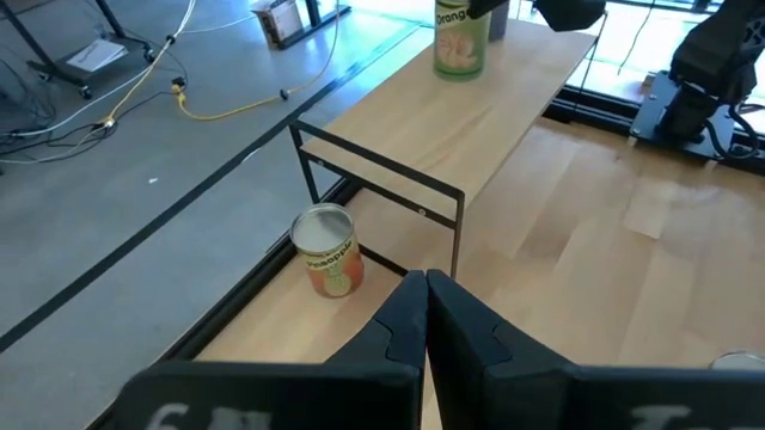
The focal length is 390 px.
If the items were listed from top to bottom as they appear in the image, would the orange can at pixel 323,233 come after the green-labelled can at pixel 460,30?
Answer: Yes
In Hebrew reading order, which of the orange can at pixel 323,233 or the green-labelled can at pixel 460,30 would be read first?
Answer: The green-labelled can
From the camera's angle, does the orange can at pixel 323,233 head right if it's pushed at the green-labelled can at pixel 460,30?
Answer: Yes
